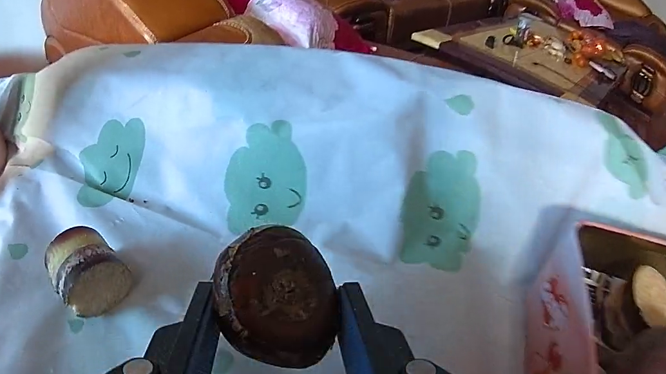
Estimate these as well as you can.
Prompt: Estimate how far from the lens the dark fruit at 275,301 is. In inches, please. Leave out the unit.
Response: 4.1

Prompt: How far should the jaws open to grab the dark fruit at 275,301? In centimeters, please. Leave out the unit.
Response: 3.5

